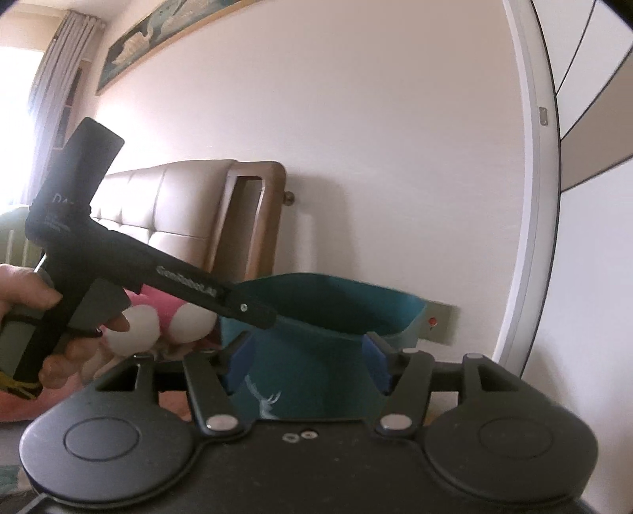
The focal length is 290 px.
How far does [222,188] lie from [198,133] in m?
0.30

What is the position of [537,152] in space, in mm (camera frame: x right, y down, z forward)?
(403, -206, 370)

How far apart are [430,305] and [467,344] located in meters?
0.12

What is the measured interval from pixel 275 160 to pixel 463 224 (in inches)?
18.64

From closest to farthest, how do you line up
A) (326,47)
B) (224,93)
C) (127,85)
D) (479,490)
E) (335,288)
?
(479,490)
(335,288)
(326,47)
(224,93)
(127,85)

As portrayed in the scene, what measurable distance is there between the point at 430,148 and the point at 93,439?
2.075ft

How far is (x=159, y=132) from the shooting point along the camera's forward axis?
3.030ft

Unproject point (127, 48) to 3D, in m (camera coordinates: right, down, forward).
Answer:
(-1.025, -1.245, 1.047)

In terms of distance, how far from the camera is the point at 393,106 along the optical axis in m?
0.55

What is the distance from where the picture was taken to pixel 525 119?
0.40 meters

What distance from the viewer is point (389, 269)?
599 mm

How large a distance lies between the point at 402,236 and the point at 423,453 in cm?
56.8

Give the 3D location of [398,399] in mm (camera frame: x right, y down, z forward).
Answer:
(22, 33, 66)

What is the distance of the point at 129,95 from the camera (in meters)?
1.04

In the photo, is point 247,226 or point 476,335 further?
point 247,226

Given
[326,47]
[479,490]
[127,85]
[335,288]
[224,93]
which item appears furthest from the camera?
[127,85]

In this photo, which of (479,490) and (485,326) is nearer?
(479,490)

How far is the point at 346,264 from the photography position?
2.114 ft

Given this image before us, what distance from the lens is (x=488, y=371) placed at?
0.251 ft

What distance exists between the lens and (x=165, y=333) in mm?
539

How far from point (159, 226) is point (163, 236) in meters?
0.04

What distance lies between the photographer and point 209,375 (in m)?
0.08

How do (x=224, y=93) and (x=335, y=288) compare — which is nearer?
(x=335, y=288)
